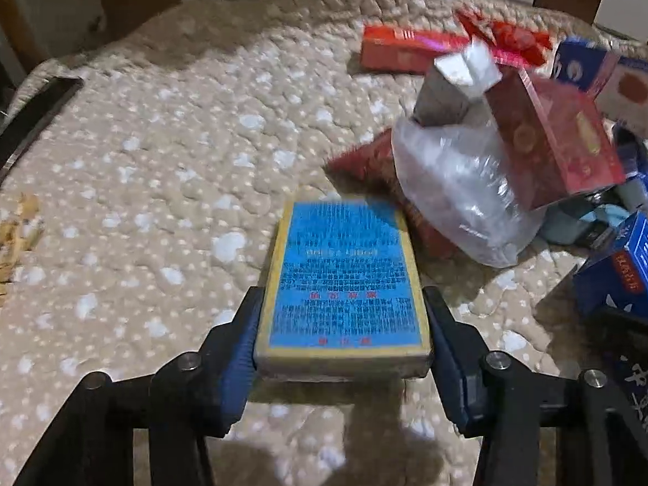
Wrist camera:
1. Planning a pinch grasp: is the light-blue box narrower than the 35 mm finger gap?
Nope.
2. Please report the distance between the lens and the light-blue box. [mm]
118
